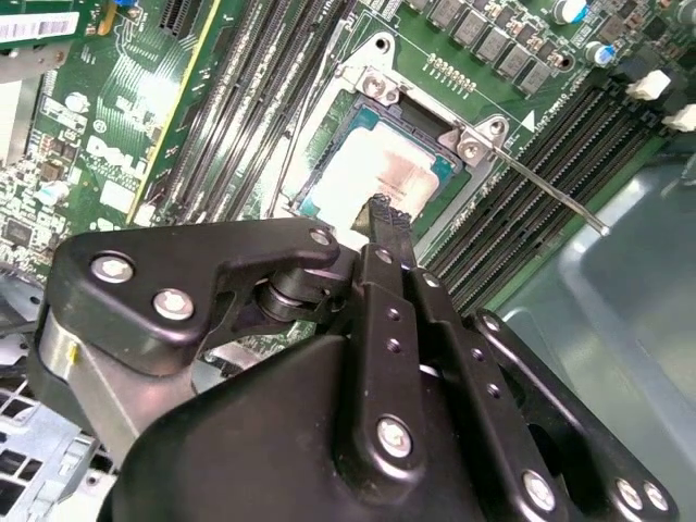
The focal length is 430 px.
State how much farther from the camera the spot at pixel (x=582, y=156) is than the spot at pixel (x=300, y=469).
4.6 inches

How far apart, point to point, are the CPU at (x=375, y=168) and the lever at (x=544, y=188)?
2.8 inches

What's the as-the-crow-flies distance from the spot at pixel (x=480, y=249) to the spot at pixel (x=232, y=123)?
4.8 inches

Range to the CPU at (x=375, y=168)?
6.9 inches

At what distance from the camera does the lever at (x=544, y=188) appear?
7.0 inches

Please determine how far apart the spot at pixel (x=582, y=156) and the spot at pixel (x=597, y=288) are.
2.2 inches

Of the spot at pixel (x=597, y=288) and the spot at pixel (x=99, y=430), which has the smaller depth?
the spot at pixel (x=99, y=430)

